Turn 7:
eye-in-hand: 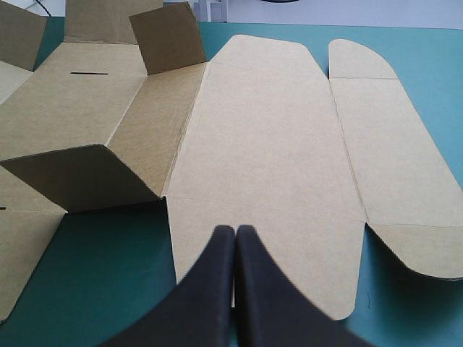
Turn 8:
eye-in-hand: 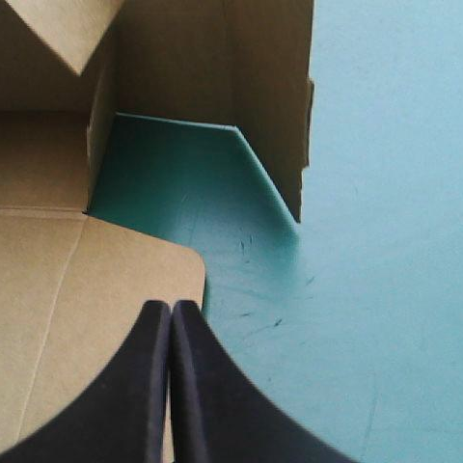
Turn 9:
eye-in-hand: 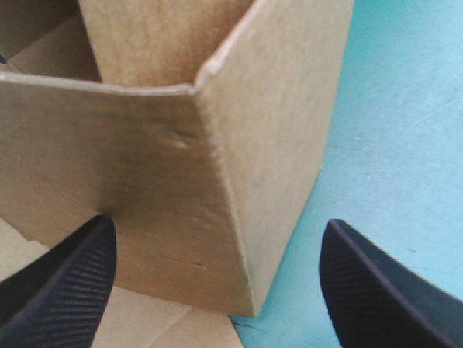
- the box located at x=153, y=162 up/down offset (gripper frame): 3.9 cm up.
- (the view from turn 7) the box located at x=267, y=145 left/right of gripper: Right.
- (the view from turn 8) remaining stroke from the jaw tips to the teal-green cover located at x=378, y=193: 19.7 cm.
